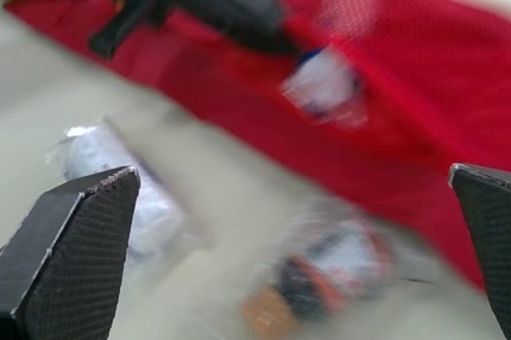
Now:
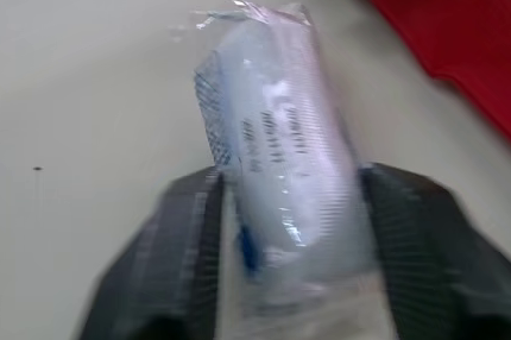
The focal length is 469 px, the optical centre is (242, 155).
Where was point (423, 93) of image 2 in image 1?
[194, 134]
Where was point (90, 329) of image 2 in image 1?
on the gripper
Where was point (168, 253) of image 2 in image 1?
on the gripper
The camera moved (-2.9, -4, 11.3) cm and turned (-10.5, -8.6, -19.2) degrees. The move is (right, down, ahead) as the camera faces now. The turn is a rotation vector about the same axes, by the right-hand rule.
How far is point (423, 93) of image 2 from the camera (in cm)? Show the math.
In image 1: (194, 134)
Lens distortion: small
With the camera's turn undone = (194, 134) rotated by (10.5, 8.6, 19.2) degrees = (288, 45)
Parallax in x = 288 − 423 = -135 px
Pixels from centre = 288 − 242 = 46 px
Depth = (focal length × move right − pixels from centre × move ahead) ÷ parallax = (469 × (-2.9) − 46 × 11.3) ÷ (-135) = (-1360.1 − 519.8) ÷ (-135) = -1879.9 ÷ (-135) = 13.9 cm
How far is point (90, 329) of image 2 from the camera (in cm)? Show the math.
In image 1: it moves with the camera, so can't triangulate
Depth ≈ 6.0 cm
